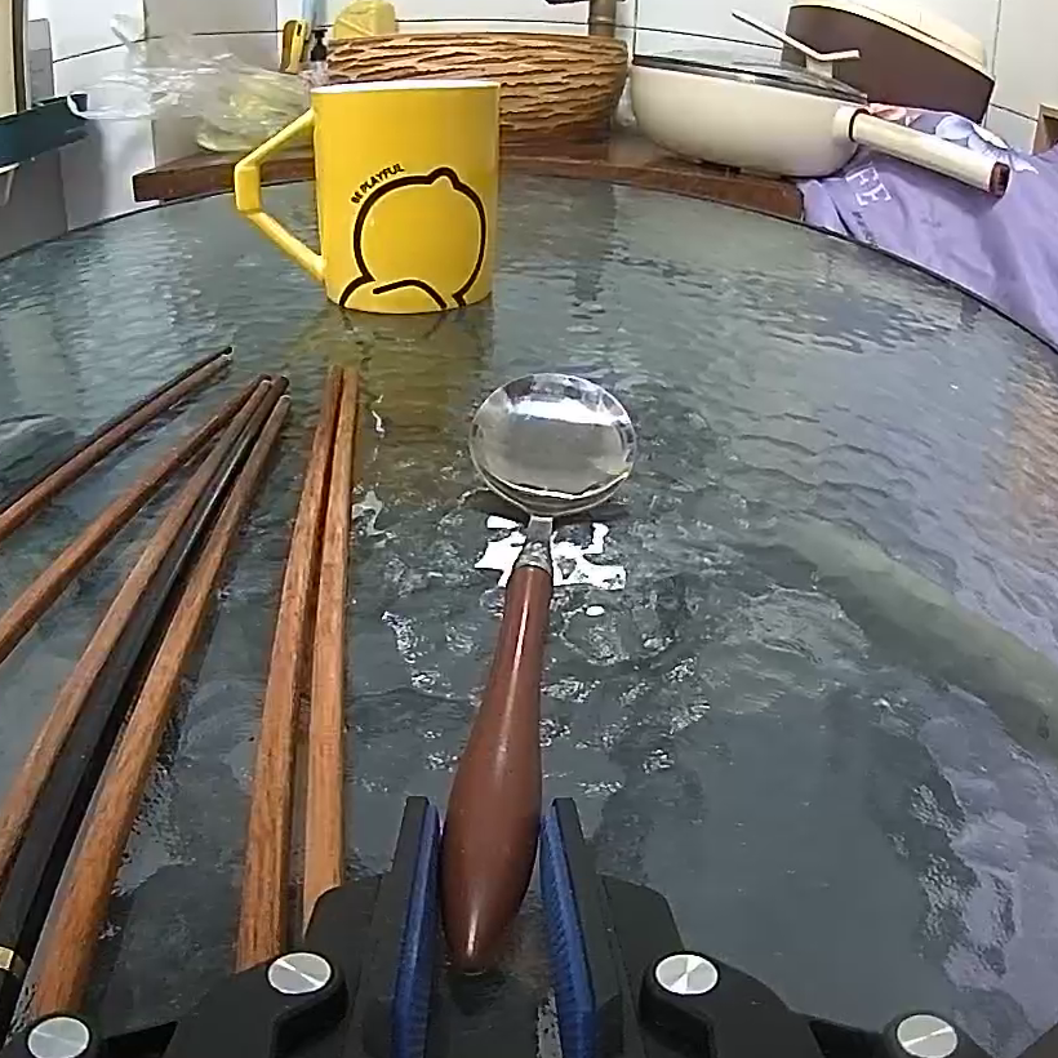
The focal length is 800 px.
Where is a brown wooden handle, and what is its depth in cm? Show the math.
Position in the image: (497, 788)
Edges: (459, 764), (541, 774)
Apparent span = sqrt((541 - 459)^2 + (774 - 764)^2) = 83 px
Physical span: about 1.4 cm
Depth = focal length * physical span / apparent span = 800 * 1.4 / 83 = 13.5 cm
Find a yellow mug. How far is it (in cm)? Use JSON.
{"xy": [404, 154], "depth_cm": 29.0}
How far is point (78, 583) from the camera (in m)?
0.188
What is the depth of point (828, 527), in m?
0.214
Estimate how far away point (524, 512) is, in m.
0.214
